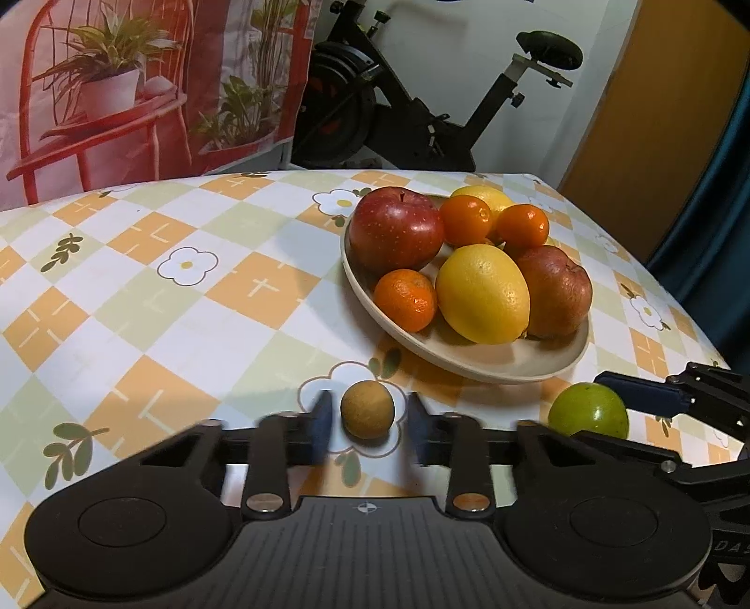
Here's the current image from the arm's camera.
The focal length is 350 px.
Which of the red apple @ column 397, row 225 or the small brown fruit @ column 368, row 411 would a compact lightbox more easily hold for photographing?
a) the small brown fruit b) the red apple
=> a
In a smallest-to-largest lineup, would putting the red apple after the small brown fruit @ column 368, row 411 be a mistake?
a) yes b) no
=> b
